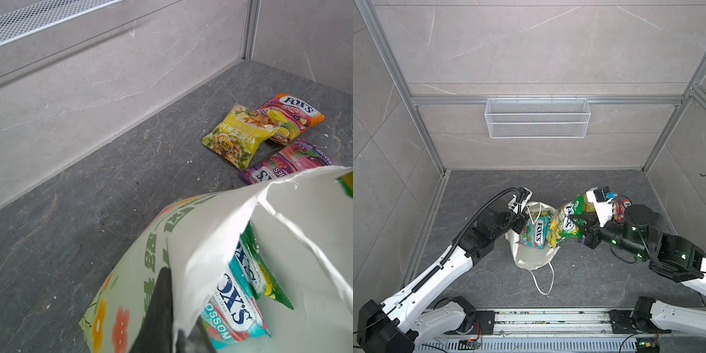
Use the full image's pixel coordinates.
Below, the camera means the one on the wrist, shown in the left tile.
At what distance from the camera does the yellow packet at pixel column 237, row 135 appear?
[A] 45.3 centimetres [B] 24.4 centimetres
A

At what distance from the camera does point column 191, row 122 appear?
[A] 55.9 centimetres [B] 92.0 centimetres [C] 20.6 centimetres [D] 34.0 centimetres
A

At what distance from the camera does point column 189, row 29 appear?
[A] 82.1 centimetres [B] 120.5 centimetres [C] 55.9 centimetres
C

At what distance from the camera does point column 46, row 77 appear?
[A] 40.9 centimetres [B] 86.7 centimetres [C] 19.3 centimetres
A

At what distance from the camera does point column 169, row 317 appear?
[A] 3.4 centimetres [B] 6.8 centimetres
B

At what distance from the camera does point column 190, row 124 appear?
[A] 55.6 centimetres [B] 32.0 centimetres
A

